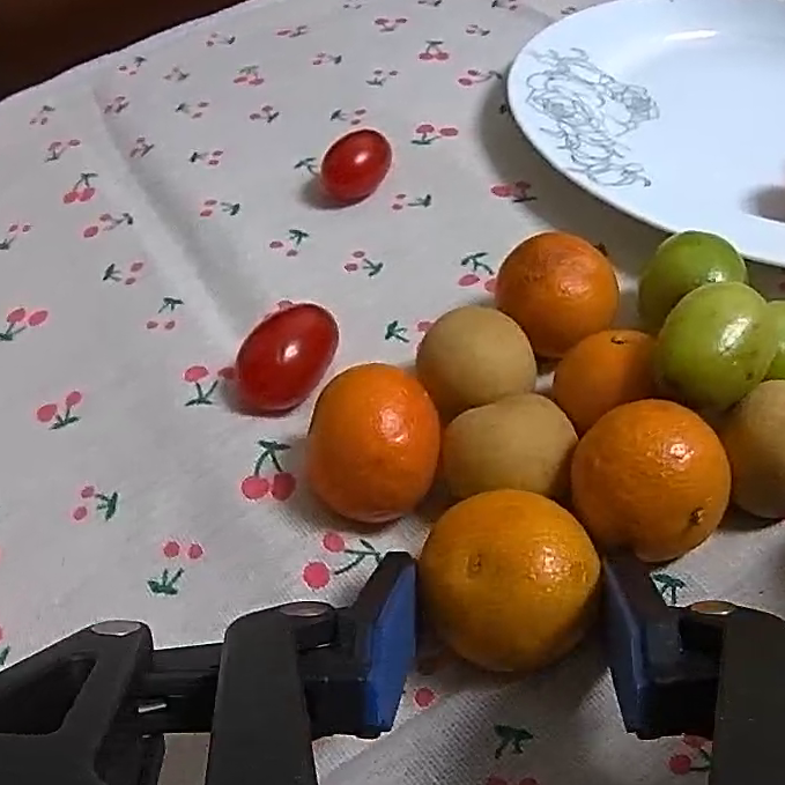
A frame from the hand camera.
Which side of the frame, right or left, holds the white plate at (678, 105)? right
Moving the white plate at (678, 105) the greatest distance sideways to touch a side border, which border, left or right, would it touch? left
